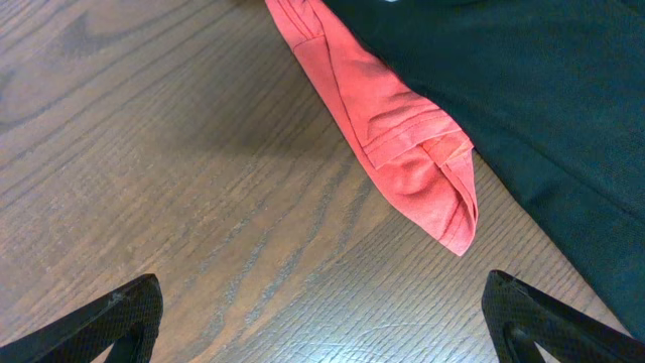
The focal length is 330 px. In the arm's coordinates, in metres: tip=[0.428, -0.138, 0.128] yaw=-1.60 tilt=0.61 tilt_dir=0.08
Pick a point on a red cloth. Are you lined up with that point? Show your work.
Red cloth: pixel (404, 151)
Where the gripper would land, going straight down: (333, 264)
Offset right in the image ≈ 0.047 m
Offset up in the image ≈ 0.073 m
Image right, in the arm's axes = (cos(yaw), sin(yaw)) = (cos(-1.60), sin(-1.60)) = (-0.029, -1.000)
Image up, in the arm's axes = (-sin(yaw), cos(yaw)) = (1.000, -0.029)
Move = offset right × image right + offset up × image up = 0.047 × (-0.029, -1.000) + 0.073 × (1.000, -0.029) = (0.072, -0.049) m
New position = tip + move = (0.428, -0.138) + (0.072, -0.049) = (0.500, -0.187) m
Distance to move = √(0.072² + (-0.049)²) = 0.087 m
Lined up (within 0.02 m)? 0.087 ≥ 0.02, so no
